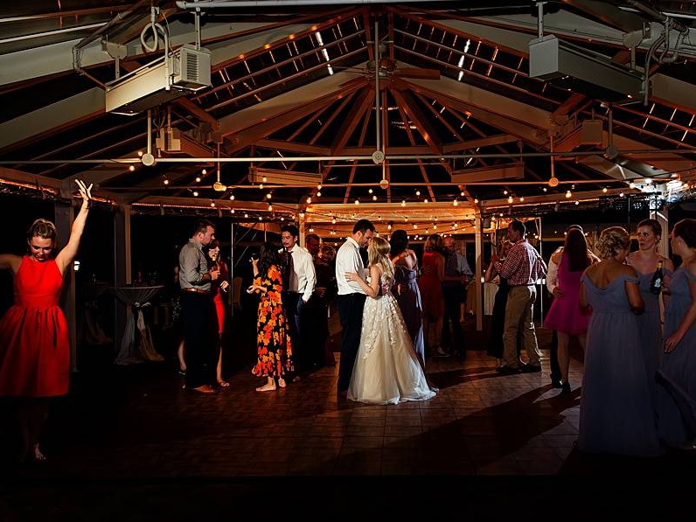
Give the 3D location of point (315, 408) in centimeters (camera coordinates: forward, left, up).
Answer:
(598, 30, -137)

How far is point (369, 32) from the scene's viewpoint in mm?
7000

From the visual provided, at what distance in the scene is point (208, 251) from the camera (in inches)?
286

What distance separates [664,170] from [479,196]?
4987 mm

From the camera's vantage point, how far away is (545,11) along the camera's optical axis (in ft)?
17.3

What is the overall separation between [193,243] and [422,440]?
327 cm

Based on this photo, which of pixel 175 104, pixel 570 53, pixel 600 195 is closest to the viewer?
pixel 570 53

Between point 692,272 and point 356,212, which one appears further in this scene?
point 356,212

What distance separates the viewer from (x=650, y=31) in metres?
4.48

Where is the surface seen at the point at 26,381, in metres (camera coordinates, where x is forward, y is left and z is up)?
(4.31, 2.12, -0.80)

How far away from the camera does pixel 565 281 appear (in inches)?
259

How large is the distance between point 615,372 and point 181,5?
12.7 feet

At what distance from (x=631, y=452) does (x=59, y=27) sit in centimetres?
503

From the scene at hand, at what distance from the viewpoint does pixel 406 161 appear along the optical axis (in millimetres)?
12039

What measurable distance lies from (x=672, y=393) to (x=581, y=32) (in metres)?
2.90

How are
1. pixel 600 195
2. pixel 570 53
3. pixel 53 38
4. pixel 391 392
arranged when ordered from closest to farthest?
pixel 570 53 < pixel 53 38 < pixel 391 392 < pixel 600 195

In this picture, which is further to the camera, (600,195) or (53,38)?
(600,195)

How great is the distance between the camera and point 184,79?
443 cm

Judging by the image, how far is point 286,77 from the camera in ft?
25.6

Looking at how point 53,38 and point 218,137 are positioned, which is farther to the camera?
point 218,137

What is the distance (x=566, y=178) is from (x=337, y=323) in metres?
5.94

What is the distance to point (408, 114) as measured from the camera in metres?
10.5

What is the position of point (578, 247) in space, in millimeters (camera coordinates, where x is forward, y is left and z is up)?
(6450, -2329, 132)
